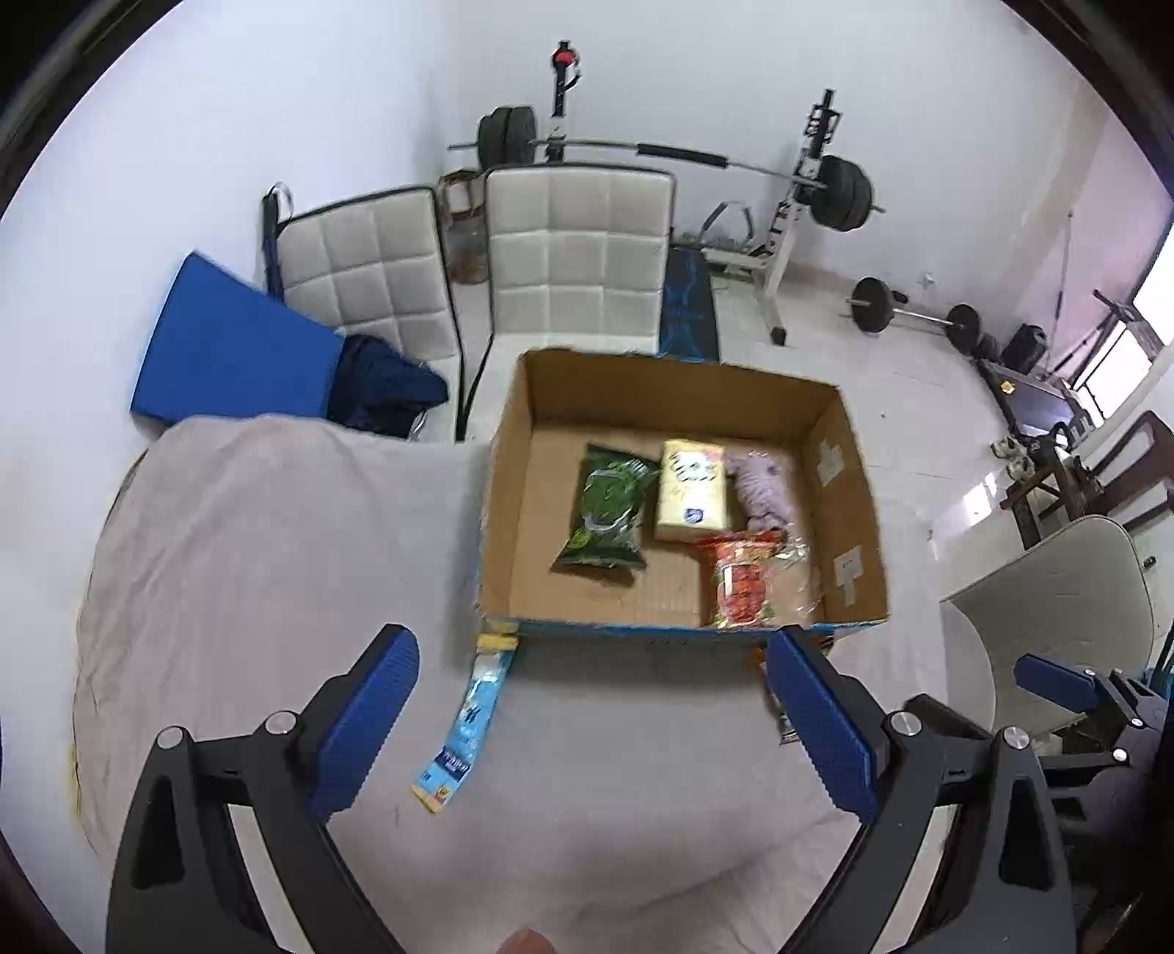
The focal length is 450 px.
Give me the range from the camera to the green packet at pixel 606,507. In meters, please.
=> Its depth is about 0.400m.
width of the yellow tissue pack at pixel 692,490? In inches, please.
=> Somewhere near 2.6in.
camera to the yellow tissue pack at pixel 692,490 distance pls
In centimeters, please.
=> It's 40.9cm away.
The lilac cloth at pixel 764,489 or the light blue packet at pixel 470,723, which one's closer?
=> The light blue packet is nearer the lens.
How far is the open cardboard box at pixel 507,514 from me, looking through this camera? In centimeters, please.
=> 38.2cm from the camera.
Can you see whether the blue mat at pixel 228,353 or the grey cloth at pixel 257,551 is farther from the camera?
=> Probably the blue mat.
